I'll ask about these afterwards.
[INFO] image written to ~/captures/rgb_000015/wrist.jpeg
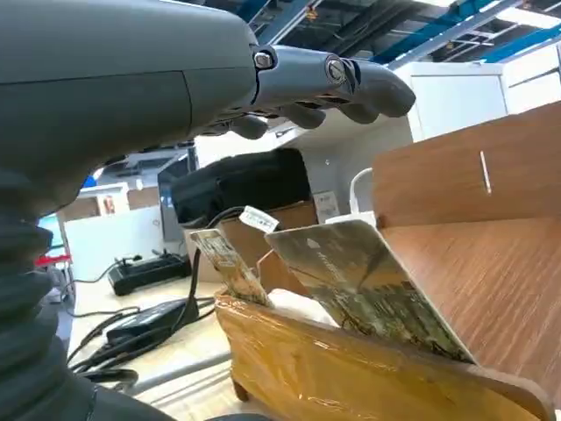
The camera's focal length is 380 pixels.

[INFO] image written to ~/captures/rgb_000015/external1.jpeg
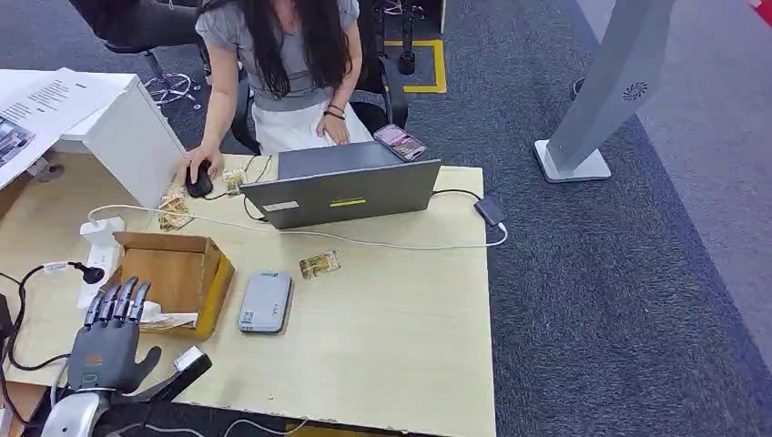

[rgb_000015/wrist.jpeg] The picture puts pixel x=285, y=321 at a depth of 16.3 centimetres.
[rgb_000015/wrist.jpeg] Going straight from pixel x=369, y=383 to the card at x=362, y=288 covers 3.8 centimetres.
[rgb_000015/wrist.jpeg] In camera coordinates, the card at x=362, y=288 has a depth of 10.4 centimetres.
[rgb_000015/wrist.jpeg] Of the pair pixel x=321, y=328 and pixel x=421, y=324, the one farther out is pixel x=321, y=328.
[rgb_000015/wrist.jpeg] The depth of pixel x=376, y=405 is 11.8 centimetres.
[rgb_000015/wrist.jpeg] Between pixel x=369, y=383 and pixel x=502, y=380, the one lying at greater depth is pixel x=369, y=383.
